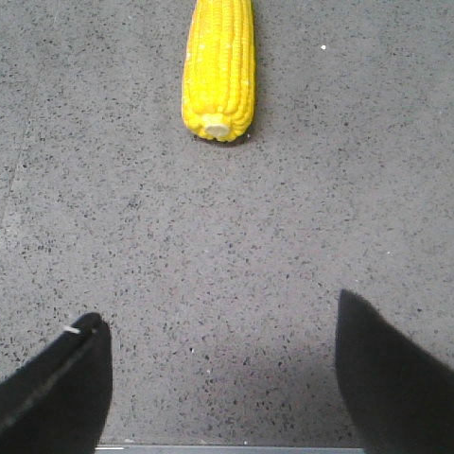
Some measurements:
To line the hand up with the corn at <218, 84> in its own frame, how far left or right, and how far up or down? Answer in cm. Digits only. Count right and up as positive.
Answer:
-0.4, 4.4
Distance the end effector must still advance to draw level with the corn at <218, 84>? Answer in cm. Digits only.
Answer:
22.5
